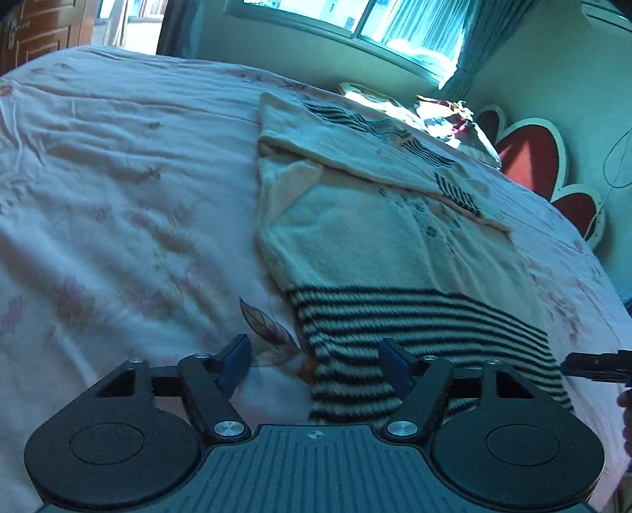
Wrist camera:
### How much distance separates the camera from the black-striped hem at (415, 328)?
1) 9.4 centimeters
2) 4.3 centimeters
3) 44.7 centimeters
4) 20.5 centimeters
4

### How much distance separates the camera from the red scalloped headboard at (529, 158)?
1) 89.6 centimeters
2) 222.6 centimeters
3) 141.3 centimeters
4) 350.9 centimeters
3

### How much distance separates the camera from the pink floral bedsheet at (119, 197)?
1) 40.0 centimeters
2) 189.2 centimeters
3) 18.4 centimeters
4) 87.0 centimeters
3

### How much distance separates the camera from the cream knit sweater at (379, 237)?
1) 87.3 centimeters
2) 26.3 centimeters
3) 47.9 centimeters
2

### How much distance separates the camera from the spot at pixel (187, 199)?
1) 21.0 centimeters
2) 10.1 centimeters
1

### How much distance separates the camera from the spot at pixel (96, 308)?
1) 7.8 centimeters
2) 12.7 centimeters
2

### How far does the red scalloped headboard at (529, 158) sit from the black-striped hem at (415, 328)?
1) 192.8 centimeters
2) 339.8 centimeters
1

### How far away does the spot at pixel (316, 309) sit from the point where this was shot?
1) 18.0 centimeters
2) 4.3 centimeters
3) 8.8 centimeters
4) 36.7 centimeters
1

